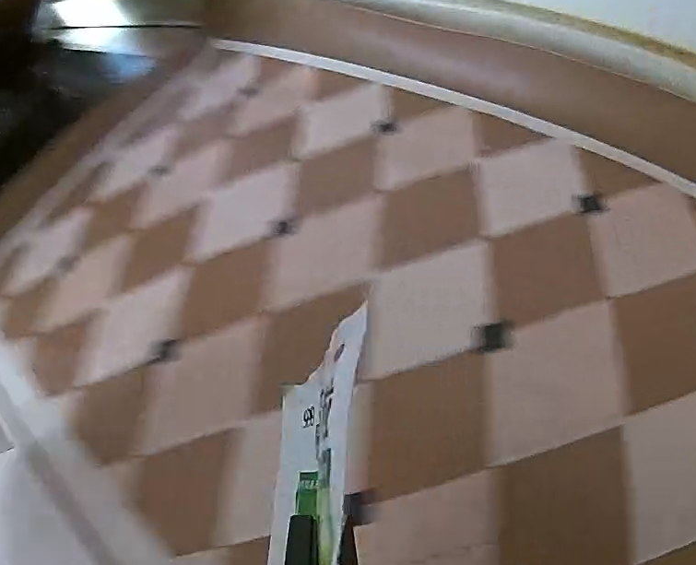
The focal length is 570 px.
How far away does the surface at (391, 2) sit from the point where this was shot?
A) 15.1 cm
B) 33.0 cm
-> B
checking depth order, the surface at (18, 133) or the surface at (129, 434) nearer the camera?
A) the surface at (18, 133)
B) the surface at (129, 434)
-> B
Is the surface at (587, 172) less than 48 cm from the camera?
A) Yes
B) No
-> A
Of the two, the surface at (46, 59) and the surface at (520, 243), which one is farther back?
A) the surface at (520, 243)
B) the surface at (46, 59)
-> B
